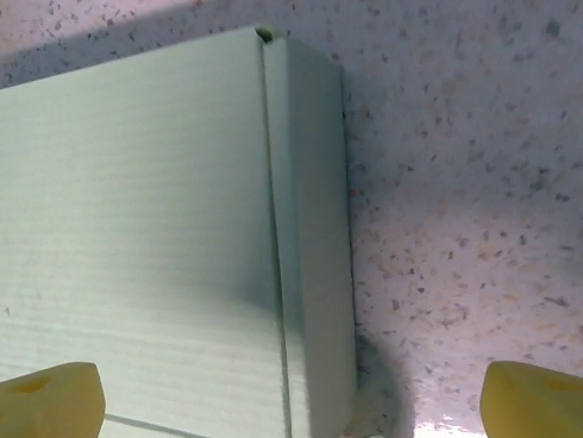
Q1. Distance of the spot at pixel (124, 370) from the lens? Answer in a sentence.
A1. It's 133 millimetres away.

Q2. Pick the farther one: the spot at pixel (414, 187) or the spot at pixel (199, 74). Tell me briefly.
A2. The spot at pixel (414, 187), by depth.

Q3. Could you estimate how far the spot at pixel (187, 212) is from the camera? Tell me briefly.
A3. 117 millimetres or so.

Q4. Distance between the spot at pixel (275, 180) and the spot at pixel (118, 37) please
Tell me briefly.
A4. Just about 109 millimetres.

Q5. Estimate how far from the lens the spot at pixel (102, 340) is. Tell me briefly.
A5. Approximately 135 millimetres.

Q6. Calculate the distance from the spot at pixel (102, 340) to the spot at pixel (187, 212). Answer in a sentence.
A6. It's about 51 millimetres.

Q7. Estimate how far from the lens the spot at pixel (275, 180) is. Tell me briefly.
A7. About 106 millimetres from the camera.

